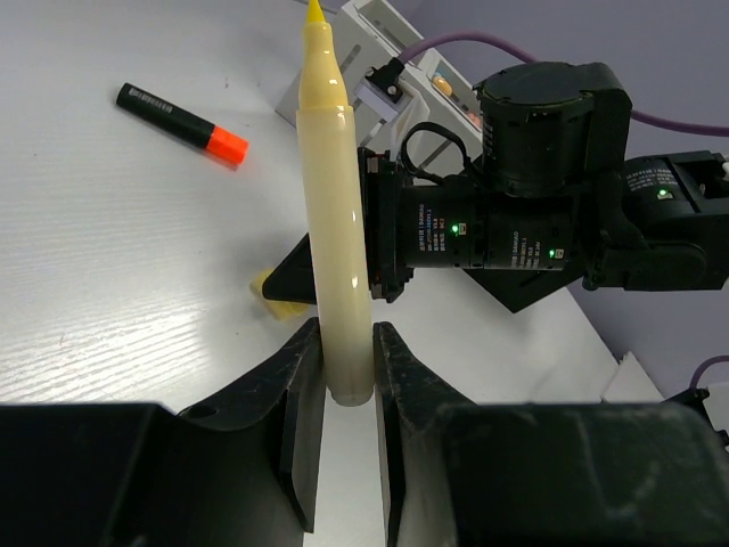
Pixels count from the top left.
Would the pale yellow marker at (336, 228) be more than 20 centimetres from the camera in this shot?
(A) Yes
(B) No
(B) No
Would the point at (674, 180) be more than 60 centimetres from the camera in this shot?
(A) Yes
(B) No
(B) No
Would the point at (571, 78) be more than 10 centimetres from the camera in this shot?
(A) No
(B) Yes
(B) Yes
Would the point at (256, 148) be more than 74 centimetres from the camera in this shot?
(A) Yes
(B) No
(B) No
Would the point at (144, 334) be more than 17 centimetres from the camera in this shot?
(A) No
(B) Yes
(B) Yes
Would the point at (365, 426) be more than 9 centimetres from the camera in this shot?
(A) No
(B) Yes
(A) No
